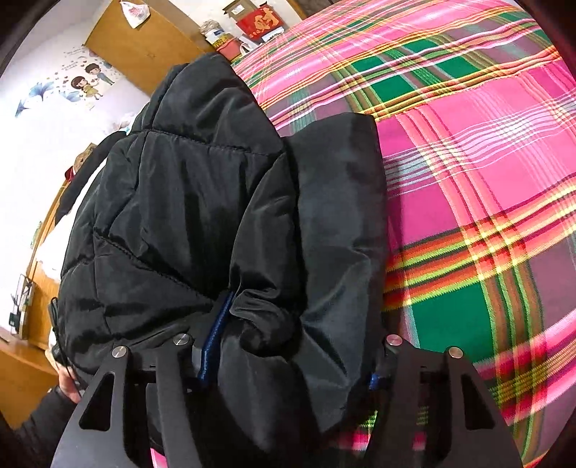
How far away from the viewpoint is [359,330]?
0.073 meters

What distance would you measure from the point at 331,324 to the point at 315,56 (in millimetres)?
394

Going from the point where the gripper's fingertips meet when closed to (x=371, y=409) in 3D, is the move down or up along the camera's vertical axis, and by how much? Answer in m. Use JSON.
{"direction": "down", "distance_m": 0.038}

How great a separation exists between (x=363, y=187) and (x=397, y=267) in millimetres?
42

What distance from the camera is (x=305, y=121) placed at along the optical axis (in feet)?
0.644

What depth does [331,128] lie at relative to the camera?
10.2 centimetres

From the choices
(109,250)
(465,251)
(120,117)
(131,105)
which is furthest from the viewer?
(131,105)

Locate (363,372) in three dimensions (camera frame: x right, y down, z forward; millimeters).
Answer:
(28, 48, 67)

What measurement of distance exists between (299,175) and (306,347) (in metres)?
0.081

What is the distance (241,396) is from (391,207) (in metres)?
0.116

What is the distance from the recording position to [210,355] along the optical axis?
2.85 inches

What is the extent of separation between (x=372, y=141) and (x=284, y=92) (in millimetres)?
223

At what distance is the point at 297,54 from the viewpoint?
335 mm

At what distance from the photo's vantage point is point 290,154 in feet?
0.371

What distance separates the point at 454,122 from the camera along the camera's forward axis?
101mm

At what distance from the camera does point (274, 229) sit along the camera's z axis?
0.098 metres

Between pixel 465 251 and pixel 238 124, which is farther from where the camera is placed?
pixel 238 124

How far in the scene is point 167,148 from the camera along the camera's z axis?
0.387ft

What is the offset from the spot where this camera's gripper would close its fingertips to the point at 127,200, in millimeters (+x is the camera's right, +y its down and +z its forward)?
(-122, -68, 5)

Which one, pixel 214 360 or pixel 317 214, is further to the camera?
pixel 317 214

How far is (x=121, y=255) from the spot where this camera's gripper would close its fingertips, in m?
0.126

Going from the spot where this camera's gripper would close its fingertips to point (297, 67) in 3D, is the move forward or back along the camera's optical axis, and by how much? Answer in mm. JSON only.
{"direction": "forward", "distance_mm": 156}

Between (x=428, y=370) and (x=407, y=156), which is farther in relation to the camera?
(x=407, y=156)

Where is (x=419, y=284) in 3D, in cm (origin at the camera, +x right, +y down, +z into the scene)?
(6.1, 2.0, 8.7)

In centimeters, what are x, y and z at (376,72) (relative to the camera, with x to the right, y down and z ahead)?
(9.3, -17.5, 16.5)

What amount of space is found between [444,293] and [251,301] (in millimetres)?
87

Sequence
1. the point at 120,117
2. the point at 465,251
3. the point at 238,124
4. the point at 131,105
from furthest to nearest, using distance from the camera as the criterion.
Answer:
the point at 131,105, the point at 120,117, the point at 238,124, the point at 465,251
